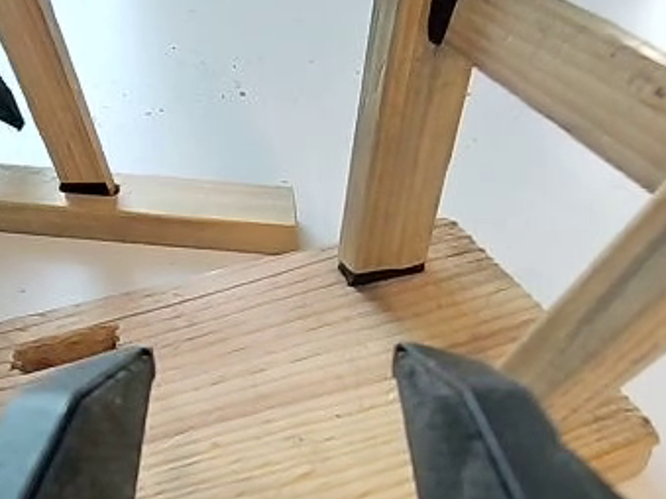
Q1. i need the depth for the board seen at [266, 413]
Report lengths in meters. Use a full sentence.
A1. Relative to the camera, the board seen at [266, 413] sits at a depth of 0.194 meters.

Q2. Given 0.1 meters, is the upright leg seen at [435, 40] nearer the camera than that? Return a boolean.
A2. false

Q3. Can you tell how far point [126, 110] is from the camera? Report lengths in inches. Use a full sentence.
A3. Point [126, 110] has a depth from the camera of 15.8 inches.

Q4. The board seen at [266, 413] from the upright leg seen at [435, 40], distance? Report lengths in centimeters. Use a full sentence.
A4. The real-world distance between the board seen at [266, 413] and the upright leg seen at [435, 40] is approximately 13.4 centimeters.

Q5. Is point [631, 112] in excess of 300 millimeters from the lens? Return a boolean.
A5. false

